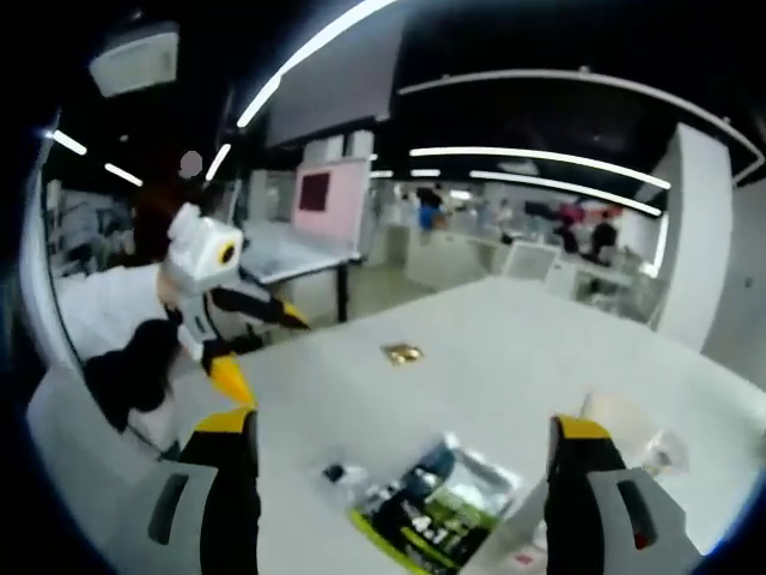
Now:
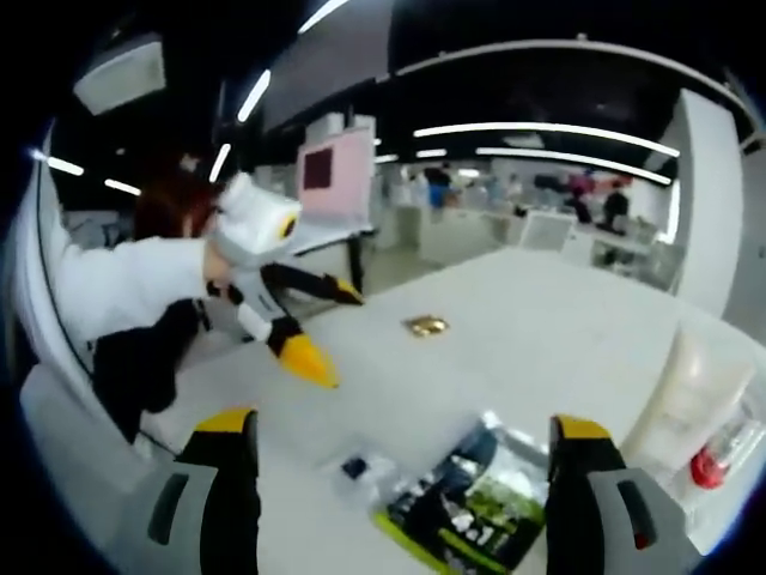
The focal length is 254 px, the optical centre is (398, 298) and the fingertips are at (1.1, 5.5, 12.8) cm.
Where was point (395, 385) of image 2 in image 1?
[371, 405]
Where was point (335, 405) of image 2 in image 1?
[319, 418]
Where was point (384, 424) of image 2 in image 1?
[361, 438]
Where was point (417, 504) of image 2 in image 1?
[383, 507]
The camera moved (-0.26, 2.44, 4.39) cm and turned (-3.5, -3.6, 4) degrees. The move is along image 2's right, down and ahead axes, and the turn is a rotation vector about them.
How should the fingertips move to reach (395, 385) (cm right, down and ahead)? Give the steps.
Same point in image 1: (371, 405)
Lens distortion: small
Corrected for the turn = (371, 405) rotated by (3.5, 3.6, -4) degrees = (394, 388)
Parallax in y = 388 − 385 = 3 px, too small to triangulate
Depth ≈ 29.4 cm
Right of the camera ≈ -0.5 cm
Down from the camera ≈ 10.5 cm
Offset = (right, down, depth) − fingertips = (-0.5, 10.5, 29.4) − (1.1, 5.5, 12.8) = (-1.6, 5.0, 16.6) cm
Between the fingers? no
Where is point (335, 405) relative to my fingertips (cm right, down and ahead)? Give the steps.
Same point in image 1: (319, 418)
Lens distortion: too large to triangulate
Depth ≈ 26.3 cm
Right of the camera ≈ -7.1 cm
Down from the camera ≈ 12.1 cm
Offset = (right, down, depth) − fingertips = (-7.1, 12.1, 26.3) − (1.1, 5.5, 12.8) = (-8.2, 6.6, 13.5) cm
Between the fingers? no
